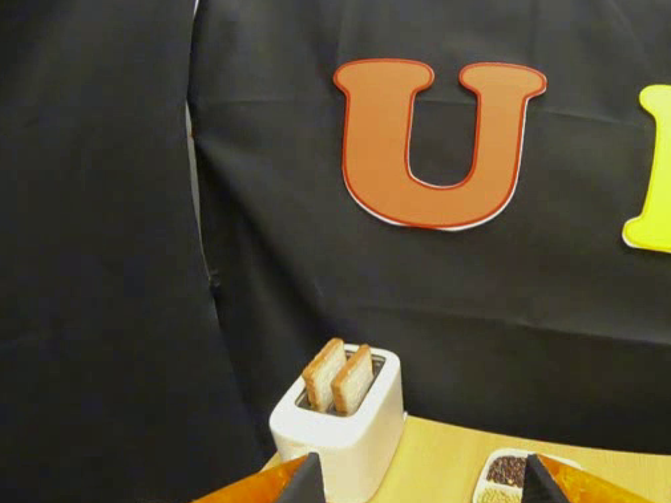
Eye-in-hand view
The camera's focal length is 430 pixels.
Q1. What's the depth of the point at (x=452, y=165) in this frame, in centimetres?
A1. ~62.3 cm

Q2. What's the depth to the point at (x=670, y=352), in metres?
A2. ~0.526 m

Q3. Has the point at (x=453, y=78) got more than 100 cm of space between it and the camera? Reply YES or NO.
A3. NO

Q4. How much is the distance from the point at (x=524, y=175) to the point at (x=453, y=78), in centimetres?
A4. ~20.1 cm

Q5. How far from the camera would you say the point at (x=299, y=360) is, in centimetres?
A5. ~85.5 cm

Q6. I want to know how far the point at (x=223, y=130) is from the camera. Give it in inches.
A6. ~28.9 in

